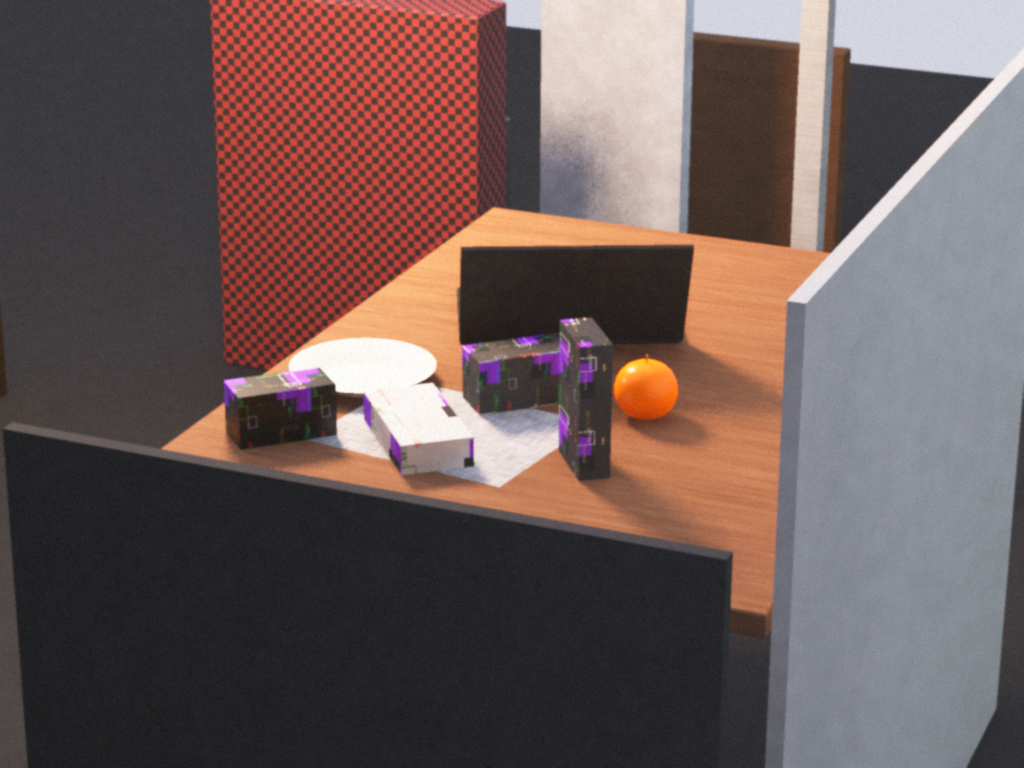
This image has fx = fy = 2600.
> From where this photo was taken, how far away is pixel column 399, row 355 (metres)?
3.44
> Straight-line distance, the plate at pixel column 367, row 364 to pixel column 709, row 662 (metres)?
0.96
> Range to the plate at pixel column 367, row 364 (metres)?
3.43
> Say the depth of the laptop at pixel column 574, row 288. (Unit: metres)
3.42
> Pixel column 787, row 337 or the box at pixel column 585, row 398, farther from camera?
box at pixel column 585, row 398
